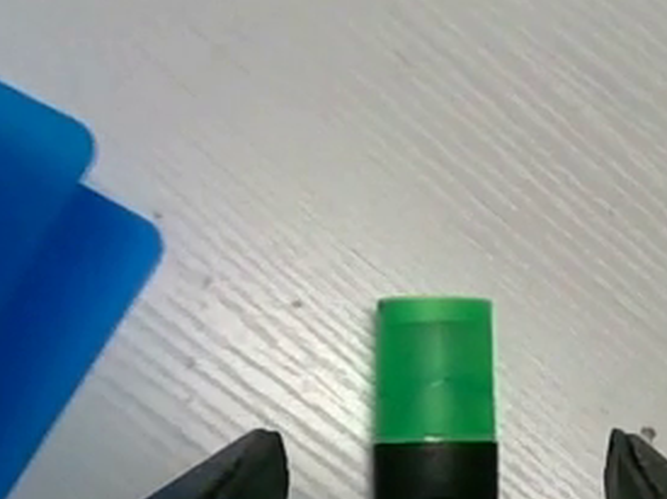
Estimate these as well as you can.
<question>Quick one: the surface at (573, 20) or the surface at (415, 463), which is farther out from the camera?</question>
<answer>the surface at (573, 20)</answer>
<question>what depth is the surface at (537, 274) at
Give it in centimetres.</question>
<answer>~22.2cm</answer>
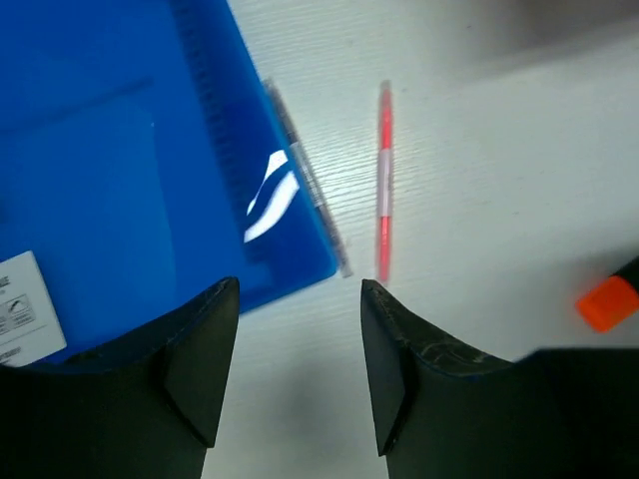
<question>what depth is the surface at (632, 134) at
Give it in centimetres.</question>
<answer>~28.7cm</answer>
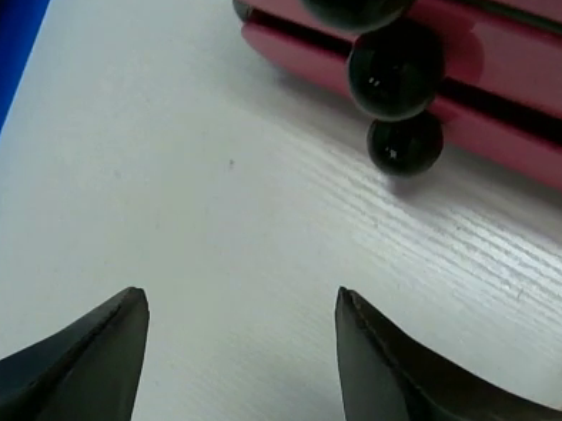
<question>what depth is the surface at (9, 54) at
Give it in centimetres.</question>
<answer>~35.2cm</answer>
